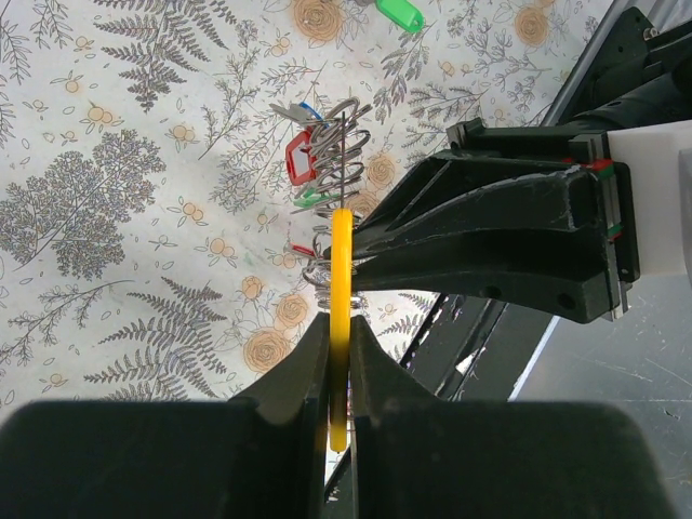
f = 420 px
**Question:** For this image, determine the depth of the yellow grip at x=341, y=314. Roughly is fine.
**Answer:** 5 in

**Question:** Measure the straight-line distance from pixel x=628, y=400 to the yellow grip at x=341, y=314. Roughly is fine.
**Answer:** 20 in

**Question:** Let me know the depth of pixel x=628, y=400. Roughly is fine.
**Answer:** 19 in

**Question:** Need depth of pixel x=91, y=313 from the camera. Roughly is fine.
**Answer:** 13 in

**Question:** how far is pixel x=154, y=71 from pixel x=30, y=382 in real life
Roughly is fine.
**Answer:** 10 in

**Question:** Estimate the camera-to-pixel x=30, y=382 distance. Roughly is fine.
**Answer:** 12 in

